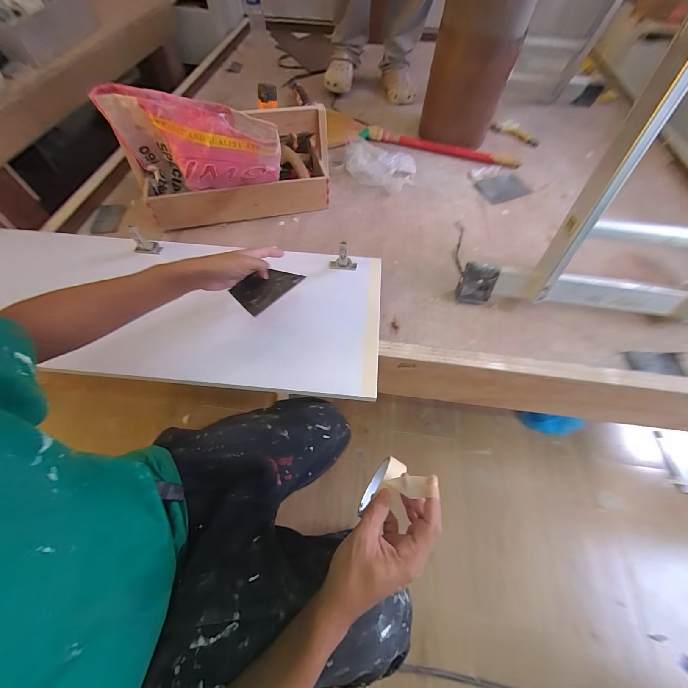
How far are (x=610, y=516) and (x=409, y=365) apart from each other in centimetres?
74.1

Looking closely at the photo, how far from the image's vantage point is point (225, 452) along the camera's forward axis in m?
0.518

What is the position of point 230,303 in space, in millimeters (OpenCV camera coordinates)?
(-224, -79, 576)

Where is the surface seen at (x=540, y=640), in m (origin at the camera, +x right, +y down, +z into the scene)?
(0.434, 0.655, 0.644)

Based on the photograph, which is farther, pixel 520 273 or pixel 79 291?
pixel 520 273

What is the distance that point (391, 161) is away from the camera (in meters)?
0.896

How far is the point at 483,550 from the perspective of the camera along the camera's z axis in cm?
75.1

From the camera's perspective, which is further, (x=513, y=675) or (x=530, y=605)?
(x=530, y=605)

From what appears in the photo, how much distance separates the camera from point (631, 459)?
84.7 centimetres

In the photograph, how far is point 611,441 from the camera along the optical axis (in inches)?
33.99

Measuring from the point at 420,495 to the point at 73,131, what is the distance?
5.664ft

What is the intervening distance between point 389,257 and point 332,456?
0.507 metres

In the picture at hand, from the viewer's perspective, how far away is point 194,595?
1.186ft

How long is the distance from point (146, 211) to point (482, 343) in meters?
0.919

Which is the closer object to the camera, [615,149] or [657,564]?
[615,149]

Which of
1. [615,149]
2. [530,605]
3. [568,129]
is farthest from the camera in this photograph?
[568,129]

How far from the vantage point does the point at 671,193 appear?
0.954 metres

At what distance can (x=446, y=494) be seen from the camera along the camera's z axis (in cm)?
82.9

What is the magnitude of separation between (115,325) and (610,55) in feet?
6.979

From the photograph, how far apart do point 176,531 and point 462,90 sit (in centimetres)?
130.4

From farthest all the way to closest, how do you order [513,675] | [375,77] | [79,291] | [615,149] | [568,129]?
[375,77], [568,129], [513,675], [615,149], [79,291]

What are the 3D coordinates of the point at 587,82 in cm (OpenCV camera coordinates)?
(92.7, -99.4, 110.7)

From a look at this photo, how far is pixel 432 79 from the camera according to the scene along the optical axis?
0.917m
